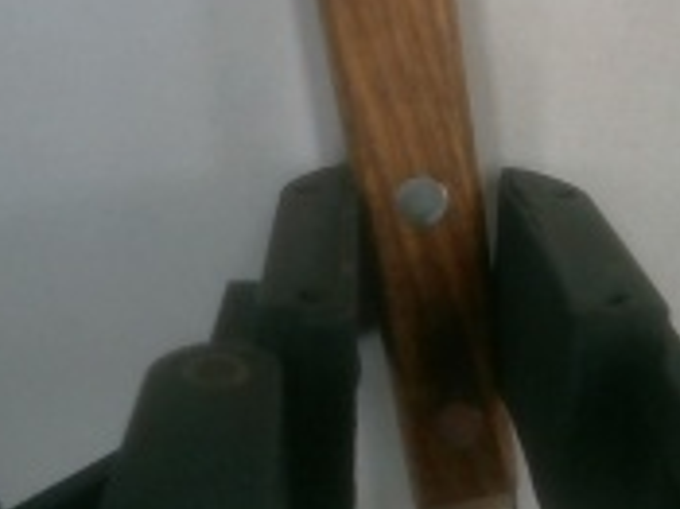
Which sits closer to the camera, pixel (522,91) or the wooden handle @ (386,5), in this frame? I'd say the wooden handle @ (386,5).
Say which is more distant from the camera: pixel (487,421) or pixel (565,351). That's pixel (487,421).
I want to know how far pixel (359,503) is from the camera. Approximately 12.2 centimeters.
